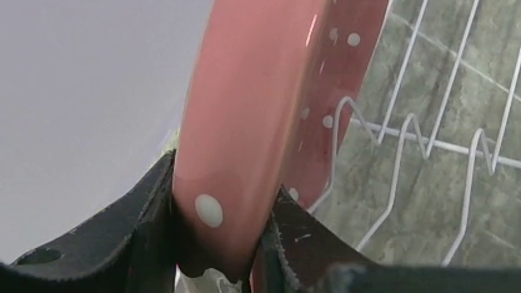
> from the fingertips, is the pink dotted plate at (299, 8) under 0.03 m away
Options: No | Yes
No
